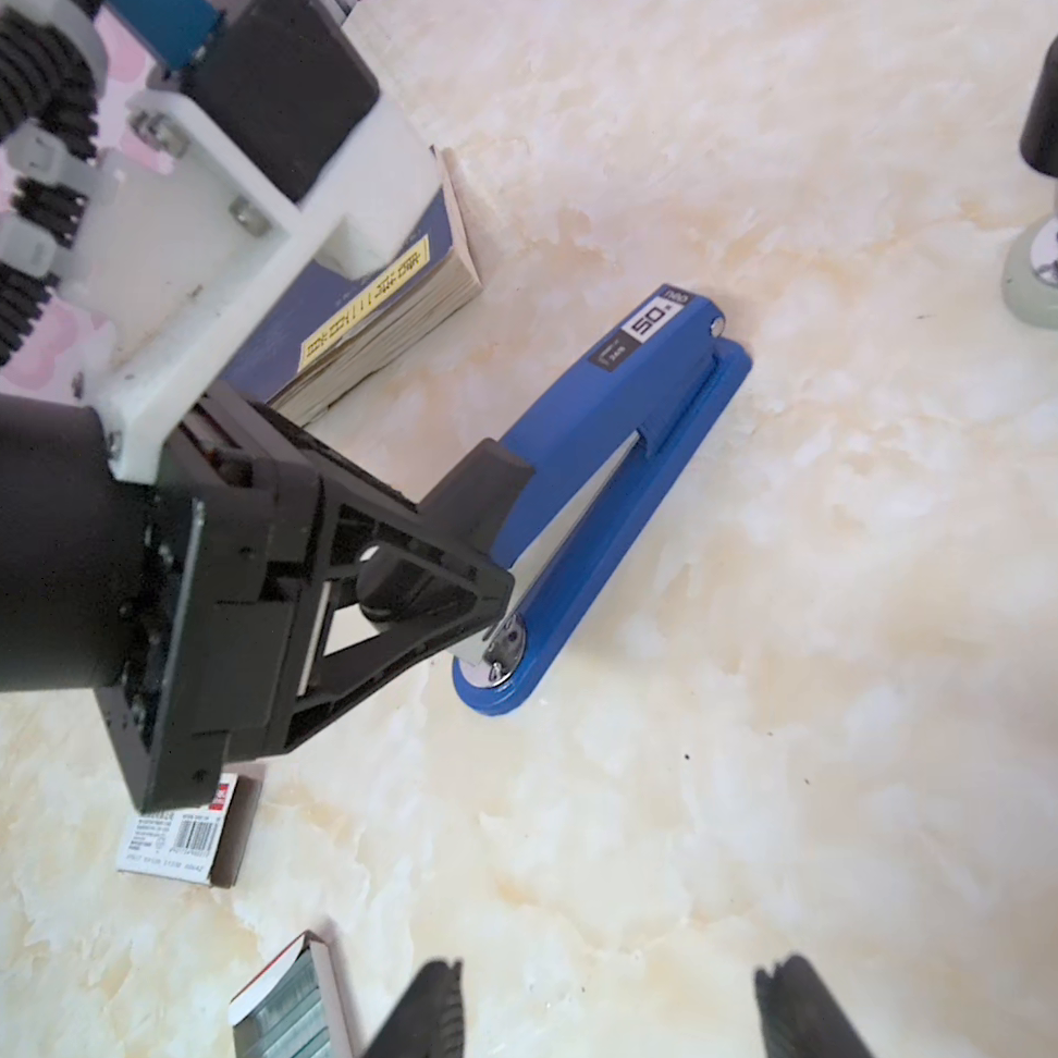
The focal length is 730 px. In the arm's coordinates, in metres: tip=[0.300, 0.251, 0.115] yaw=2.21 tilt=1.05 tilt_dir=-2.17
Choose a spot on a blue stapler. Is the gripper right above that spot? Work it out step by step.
Blue stapler: at (618, 403)
Spot straight below the gripper: (819, 997)
Error right in the picture ≈ -0.031 m
Error up in the picture ≈ 0.155 m
Picture right, in the arm's axes = (cos(yaw), sin(yaw)) = (cos(2.21), sin(2.21)) = (-0.597, 0.803)
Picture up, in the arm's axes = (-sin(yaw), cos(yaw)) = (-0.803, -0.597)
Move = error right × picture right + error up × picture up = -0.031 × (-0.597, 0.803) + 0.155 × (-0.803, -0.597) = (-0.106, -0.117) m
Target = tip + move = (0.300, 0.251) + (-0.106, -0.117) = (0.194, 0.134) m
Length of the move = √((-0.106)² + (-0.117)²) = 0.158 m
Lined up (within 0.02 m)? 0.158 ≥ 0.02, so no
